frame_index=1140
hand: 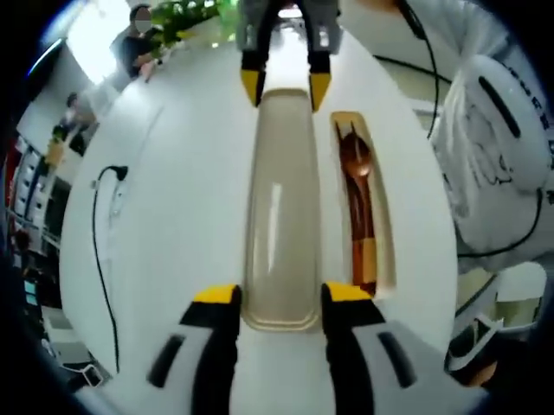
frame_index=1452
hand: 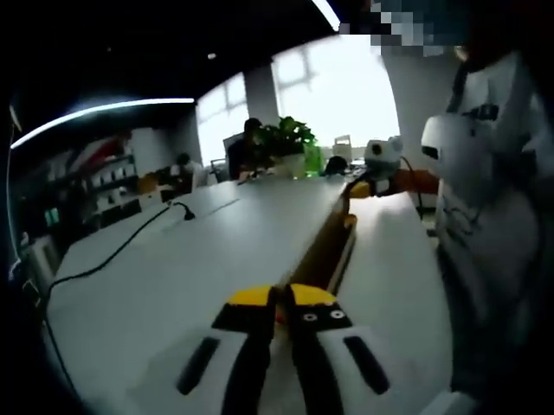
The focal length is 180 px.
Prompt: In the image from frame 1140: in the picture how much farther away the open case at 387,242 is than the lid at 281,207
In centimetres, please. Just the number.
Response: 3.4

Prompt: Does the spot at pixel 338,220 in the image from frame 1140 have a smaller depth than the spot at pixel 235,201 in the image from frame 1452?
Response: Yes.

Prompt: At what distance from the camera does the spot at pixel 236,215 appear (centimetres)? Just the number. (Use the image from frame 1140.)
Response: 21.6

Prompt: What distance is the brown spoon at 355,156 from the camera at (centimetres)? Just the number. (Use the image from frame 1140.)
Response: 19.5

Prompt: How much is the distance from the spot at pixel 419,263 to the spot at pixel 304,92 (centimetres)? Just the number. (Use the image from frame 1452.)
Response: 286.7

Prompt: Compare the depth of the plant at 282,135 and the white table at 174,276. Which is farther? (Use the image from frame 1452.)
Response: plant

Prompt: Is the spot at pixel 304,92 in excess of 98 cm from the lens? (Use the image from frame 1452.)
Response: Yes.

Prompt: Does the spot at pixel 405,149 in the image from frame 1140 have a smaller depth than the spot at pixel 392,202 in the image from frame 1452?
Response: Yes.

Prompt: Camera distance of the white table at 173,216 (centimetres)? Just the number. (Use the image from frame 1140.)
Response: 22.9

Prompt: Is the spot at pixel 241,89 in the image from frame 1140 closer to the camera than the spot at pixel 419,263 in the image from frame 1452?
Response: No.

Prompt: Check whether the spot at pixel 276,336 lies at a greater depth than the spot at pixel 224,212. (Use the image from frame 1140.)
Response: No.

